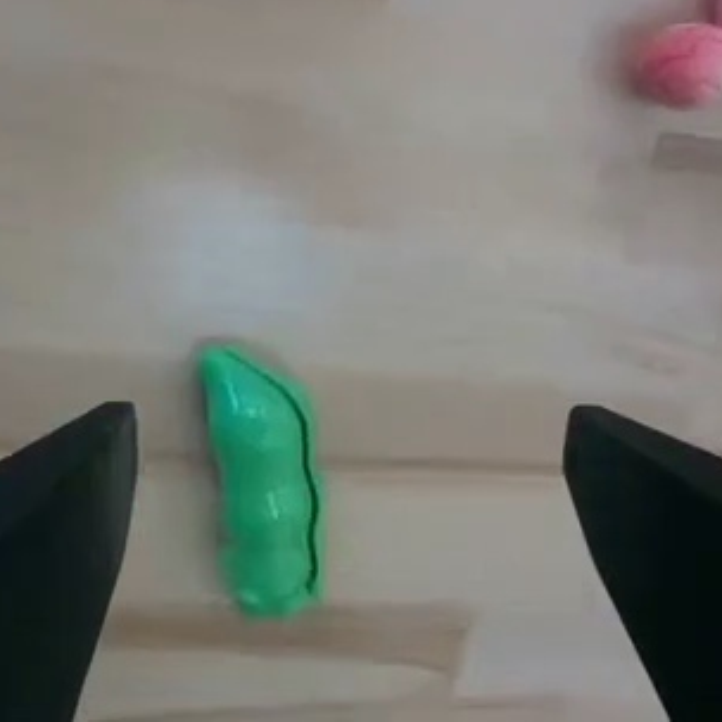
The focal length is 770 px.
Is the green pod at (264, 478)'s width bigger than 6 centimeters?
no
